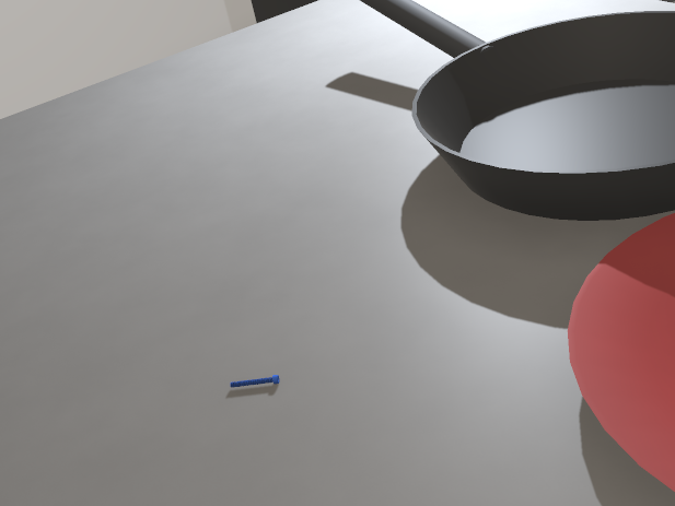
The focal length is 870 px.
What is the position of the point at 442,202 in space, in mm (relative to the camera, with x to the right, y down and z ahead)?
(67, -32, 559)

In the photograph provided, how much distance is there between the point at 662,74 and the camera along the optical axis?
0.64 meters

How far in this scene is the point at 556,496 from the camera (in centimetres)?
34.9

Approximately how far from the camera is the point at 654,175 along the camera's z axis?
1.528 ft

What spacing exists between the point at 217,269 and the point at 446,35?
273mm

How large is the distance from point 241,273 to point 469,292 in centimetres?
14.5

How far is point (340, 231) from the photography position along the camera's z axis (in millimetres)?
555

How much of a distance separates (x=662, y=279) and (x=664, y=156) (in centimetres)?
14.0

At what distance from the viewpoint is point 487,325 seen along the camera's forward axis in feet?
1.47

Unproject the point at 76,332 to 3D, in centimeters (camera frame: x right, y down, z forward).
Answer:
(-15.8, 4.8, 51.5)

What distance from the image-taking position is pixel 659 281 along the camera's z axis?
0.43m

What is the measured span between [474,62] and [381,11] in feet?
0.43

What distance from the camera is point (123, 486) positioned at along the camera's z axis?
39.9cm

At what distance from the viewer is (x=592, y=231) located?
500 millimetres
